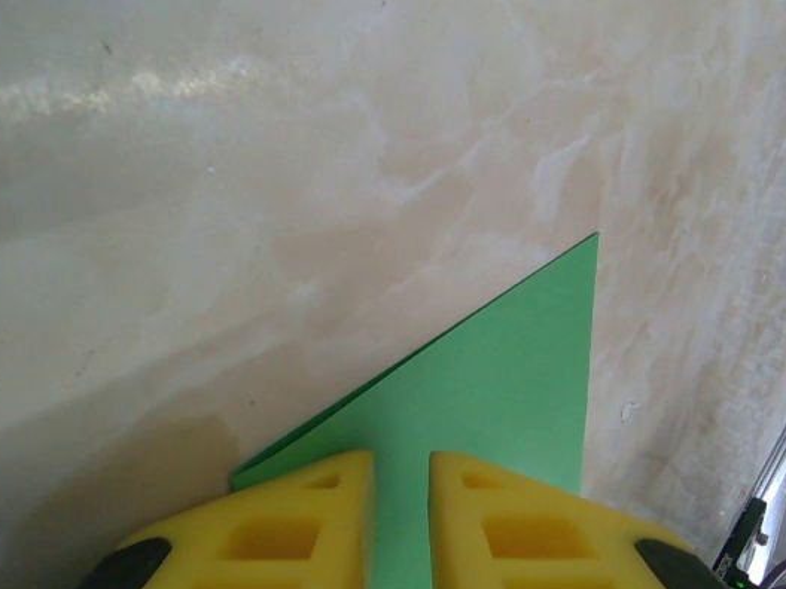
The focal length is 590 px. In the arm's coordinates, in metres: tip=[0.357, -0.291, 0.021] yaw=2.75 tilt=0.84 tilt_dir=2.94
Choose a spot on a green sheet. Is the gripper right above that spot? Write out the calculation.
Green sheet: pixel (493, 390)
Going straight down, the gripper lands at: (378, 465)
Offset right in the picture ~ 0.032 m
Offset up in the picture ~ 0.000 m
Picture right, in the arm's axes = (cos(yaw), sin(yaw)) = (cos(2.75), sin(2.75)) = (-0.924, 0.382)
Picture up, in the arm's axes = (-sin(yaw), cos(yaw)) = (-0.382, -0.924)
Move = offset right * picture right + offset up * picture up = 0.032 * (-0.924, 0.382) + 0.000 * (-0.382, -0.924) = (-0.030, 0.012) m
New position = tip + move = (0.357, -0.291) + (-0.030, 0.012) = (0.327, -0.279) m
Distance to move = sqrt((-0.030)**2 + 0.012**2) = 0.032 m
Lined up (within 0.02 m)? 0.032 >= 0.02, so no
